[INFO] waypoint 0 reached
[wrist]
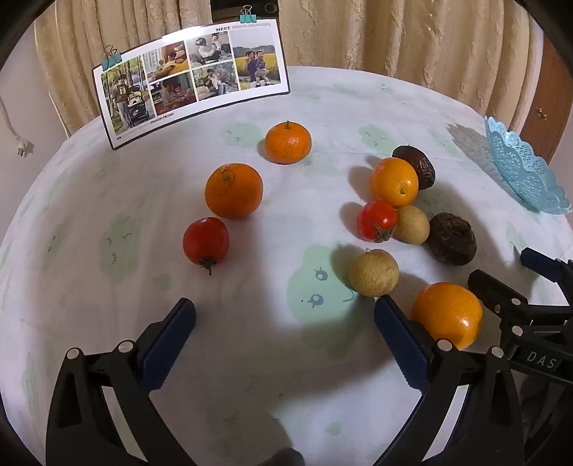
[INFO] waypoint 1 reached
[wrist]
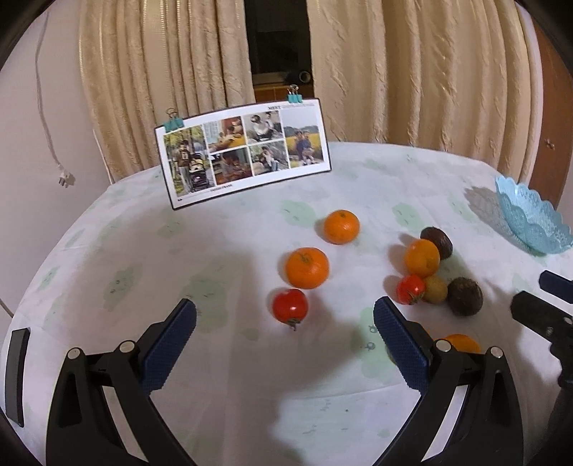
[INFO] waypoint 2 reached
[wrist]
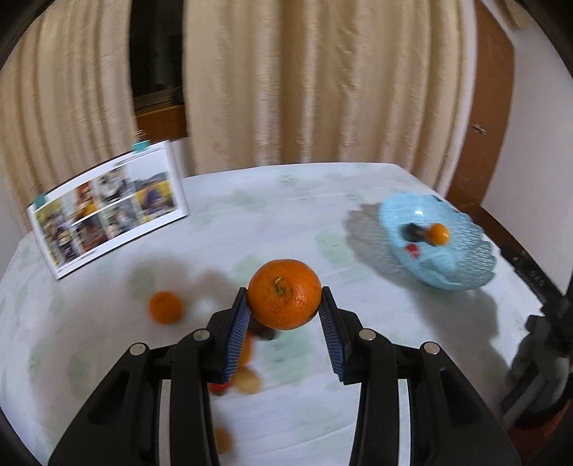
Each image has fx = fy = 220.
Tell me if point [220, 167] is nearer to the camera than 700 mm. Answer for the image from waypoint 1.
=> yes
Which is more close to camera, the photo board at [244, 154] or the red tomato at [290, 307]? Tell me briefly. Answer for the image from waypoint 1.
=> The red tomato.
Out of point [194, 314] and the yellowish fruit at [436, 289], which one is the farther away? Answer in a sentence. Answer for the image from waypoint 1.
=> The yellowish fruit at [436, 289] is further.
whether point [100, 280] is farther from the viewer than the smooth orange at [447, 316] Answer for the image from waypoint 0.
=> yes
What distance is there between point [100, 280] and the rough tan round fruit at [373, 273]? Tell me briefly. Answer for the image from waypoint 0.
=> Roughly 186 mm in a straight line.
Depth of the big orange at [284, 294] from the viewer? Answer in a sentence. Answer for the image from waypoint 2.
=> The camera is 101 mm from the big orange at [284, 294].
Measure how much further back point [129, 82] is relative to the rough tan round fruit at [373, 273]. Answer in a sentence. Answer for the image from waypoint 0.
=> Point [129, 82] is farther by 86 mm.
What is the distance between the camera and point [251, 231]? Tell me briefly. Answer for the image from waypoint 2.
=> Maybe 341 mm.
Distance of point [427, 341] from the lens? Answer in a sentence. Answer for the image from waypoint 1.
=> It's 65 mm away.
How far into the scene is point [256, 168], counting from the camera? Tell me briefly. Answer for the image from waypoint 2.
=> Estimated at 463 mm.
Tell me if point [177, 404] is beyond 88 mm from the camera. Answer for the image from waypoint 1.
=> yes
